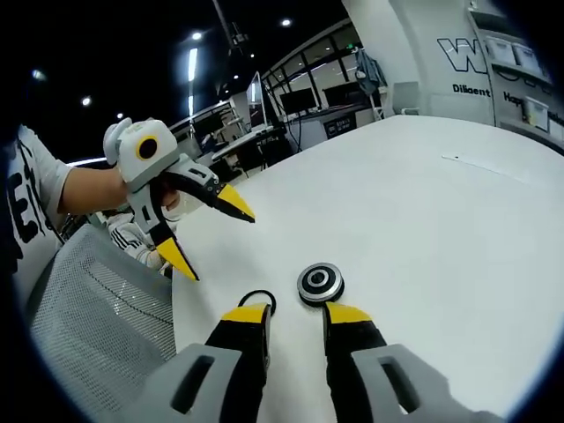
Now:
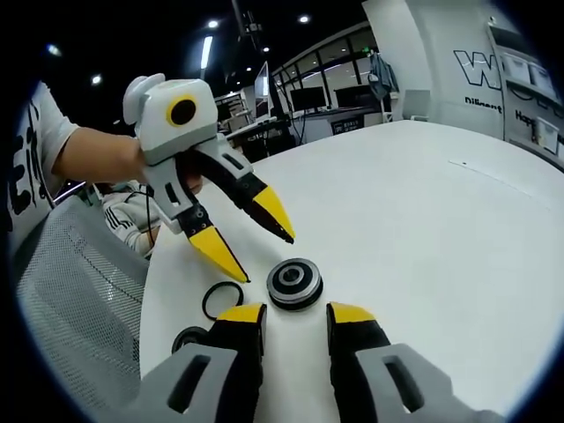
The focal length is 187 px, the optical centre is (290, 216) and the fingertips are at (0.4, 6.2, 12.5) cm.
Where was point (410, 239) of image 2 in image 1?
[411, 236]
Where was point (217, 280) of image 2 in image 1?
[248, 290]
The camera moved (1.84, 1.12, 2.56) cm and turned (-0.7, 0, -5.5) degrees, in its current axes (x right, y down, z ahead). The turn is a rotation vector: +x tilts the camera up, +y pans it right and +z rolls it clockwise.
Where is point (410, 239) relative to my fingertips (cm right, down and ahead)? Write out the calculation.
Match in image 1: (411, 236)
Lens distortion: too large to triangulate
Depth by eye ≈ 15.3 cm
Right of the camera ≈ 11.6 cm
Down from the camera ≈ 2.2 cm
From the fingertips = (right, down, depth) - fingertips = (11.6, 2.2, 15.3) - (0.4, 6.2, 12.5) = (11.2, -4.0, 2.8) cm
Is that point where the fingertips would close? no
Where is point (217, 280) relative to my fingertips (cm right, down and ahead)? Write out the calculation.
Match in image 1: (248, 290)
Lens distortion: too large to triangulate
Depth by eye ≈ 17.5 cm
Right of the camera ≈ -7.6 cm
Down from the camera ≈ 6.7 cm
From the fingertips = (right, down, depth) - fingertips = (-7.6, 6.7, 17.5) - (0.4, 6.2, 12.5) = (-8.0, 0.5, 5.0) cm
Is that point where the fingertips would close? no
